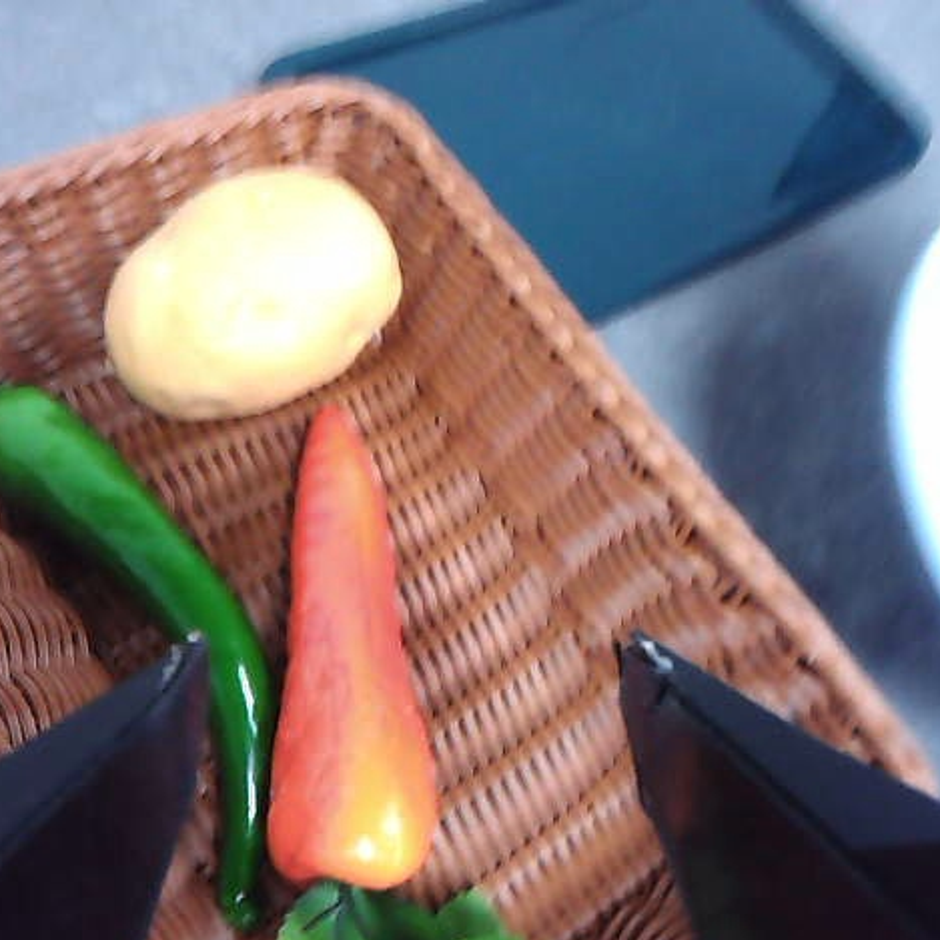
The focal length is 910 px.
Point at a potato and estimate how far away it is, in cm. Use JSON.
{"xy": [267, 281], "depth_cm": 25.4}
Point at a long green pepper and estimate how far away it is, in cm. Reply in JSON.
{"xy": [35, 451], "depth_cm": 25.4}
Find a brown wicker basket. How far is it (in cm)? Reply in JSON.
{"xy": [556, 522], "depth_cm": 28.2}
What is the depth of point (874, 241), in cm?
38.7
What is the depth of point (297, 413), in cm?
30.2
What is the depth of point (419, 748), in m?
0.11
